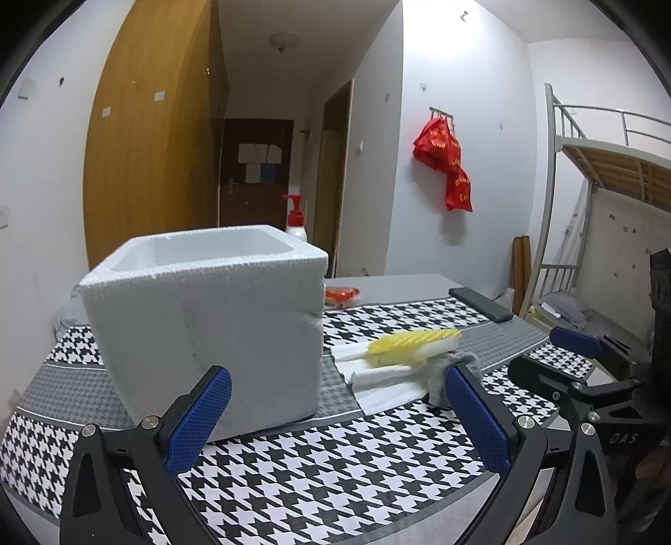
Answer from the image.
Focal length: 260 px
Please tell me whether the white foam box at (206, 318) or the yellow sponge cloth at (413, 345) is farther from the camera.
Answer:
yellow sponge cloth
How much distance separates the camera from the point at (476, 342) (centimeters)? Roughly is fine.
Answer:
39
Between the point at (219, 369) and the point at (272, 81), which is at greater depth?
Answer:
point at (272, 81)
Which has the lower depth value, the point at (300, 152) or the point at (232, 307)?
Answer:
point at (232, 307)
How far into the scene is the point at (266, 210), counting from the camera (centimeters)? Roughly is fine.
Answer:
365
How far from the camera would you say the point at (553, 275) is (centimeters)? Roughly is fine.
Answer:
136
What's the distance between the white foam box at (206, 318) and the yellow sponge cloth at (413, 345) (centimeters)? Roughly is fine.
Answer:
22
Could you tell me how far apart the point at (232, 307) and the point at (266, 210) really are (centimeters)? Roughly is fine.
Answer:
383
